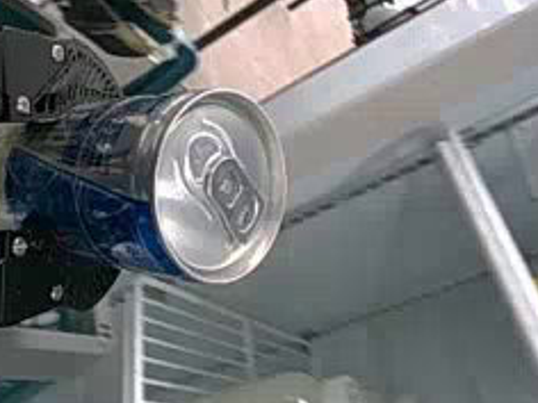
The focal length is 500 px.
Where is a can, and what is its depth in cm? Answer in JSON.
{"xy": [147, 178], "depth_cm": 11.7}
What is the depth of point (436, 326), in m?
0.61
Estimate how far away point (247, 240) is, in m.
0.14
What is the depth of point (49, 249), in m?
0.14
